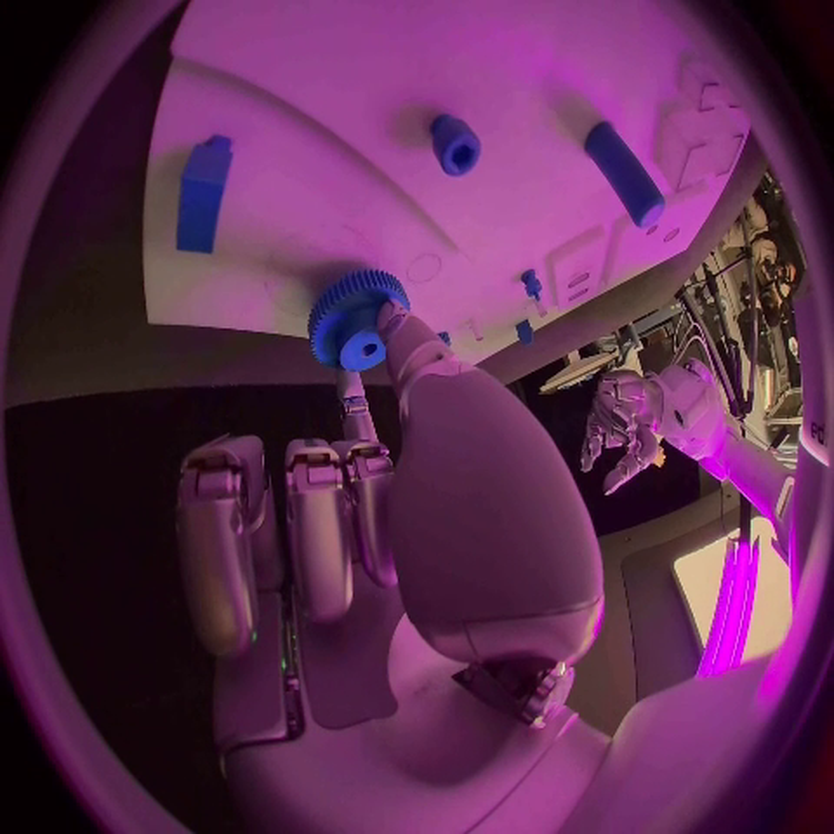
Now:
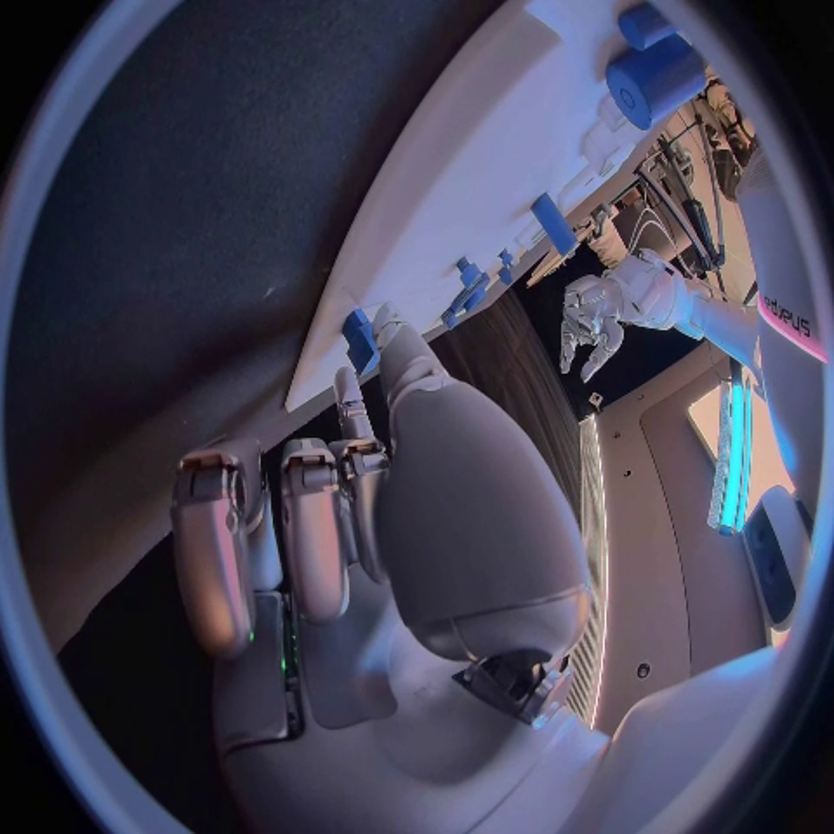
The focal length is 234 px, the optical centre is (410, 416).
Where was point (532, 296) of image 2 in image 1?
[542, 406]
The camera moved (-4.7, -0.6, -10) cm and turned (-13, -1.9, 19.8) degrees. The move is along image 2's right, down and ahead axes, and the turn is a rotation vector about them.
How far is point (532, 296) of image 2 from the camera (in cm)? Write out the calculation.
Same point in image 1: (542, 406)
Lens distortion: too large to triangulate
Depth ≈ 239.3 cm
